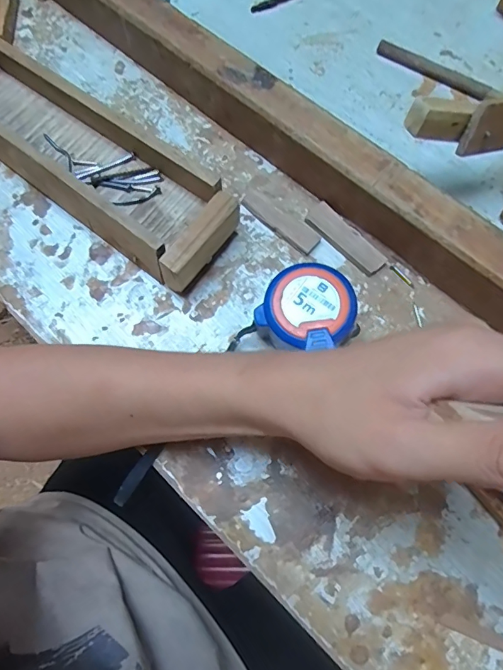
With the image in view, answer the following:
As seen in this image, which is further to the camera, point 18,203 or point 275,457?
point 18,203

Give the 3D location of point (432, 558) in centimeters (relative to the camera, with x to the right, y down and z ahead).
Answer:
(11.2, 13.9, 28.7)

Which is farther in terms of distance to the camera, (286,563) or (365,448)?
(286,563)

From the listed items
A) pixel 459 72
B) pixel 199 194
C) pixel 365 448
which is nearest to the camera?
pixel 365 448

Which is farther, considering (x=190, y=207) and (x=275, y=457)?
(x=190, y=207)

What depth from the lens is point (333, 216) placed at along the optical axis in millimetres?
361

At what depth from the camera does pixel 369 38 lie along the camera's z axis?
435mm

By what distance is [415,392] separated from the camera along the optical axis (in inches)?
6.90

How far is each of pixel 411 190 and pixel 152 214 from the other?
185 millimetres

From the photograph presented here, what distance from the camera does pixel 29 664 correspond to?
320 millimetres

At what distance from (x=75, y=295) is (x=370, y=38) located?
360mm

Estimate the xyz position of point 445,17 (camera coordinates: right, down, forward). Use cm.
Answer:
(18.4, -30.3, 44.9)

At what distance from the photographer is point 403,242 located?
331mm

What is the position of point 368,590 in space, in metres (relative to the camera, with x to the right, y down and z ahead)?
(0.071, 0.156, 0.280)

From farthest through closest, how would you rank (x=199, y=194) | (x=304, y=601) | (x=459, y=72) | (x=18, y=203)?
(x=459, y=72) → (x=18, y=203) → (x=199, y=194) → (x=304, y=601)

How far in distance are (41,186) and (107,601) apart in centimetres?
35.5

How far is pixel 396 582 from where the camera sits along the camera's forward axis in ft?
0.925

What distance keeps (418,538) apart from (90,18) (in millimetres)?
527

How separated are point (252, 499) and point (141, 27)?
38.4cm

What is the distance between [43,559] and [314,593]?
0.264 metres

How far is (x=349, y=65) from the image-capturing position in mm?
423

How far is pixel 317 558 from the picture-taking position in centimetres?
28.5

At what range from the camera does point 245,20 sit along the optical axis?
44.8 cm
